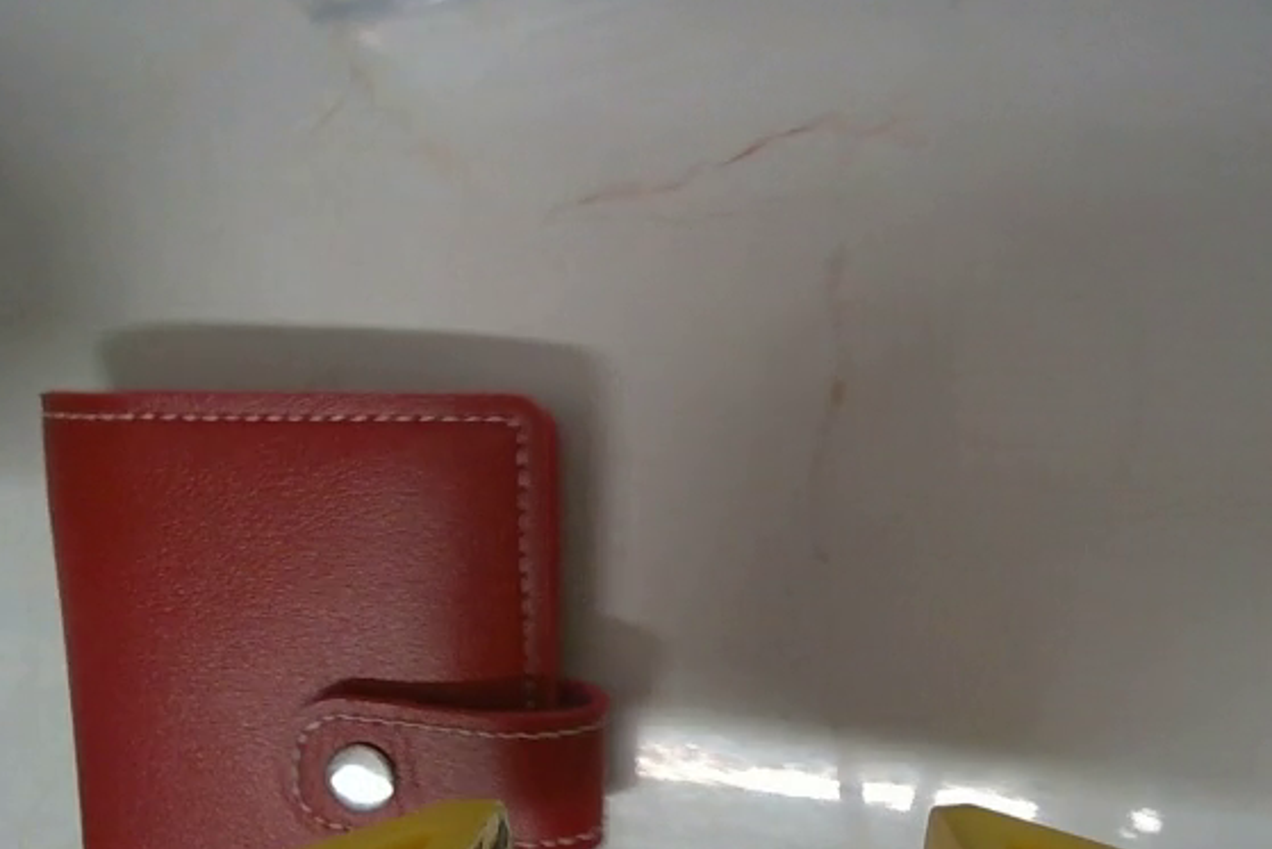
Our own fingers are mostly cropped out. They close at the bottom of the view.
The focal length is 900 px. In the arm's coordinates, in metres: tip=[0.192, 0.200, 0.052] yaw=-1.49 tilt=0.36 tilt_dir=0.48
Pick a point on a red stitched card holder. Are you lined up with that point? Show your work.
Red stitched card holder: pixel (303, 577)
Where the gripper would land: (755, 718)
Error right in the picture ~ -0.060 m
Error up in the picture ~ 0.023 m
Picture right, in the arm's axes = (cos(yaw), sin(yaw)) = (cos(-1.49), sin(-1.49)) = (0.081, -0.997)
Picture up, in the arm's axes = (-sin(yaw), cos(yaw)) = (0.997, 0.081)
Move = error right * picture right + error up * picture up = -0.060 * (0.081, -0.997) + 0.023 * (0.997, 0.081) = (0.018, 0.062) m
Target = tip + move = (0.192, 0.200) + (0.018, 0.062) = (0.210, 0.262) m
Length of the move = sqrt(0.018**2 + 0.062**2) = 0.065 m
Lined up (within 0.02 m)? 0.065 >= 0.02, so no
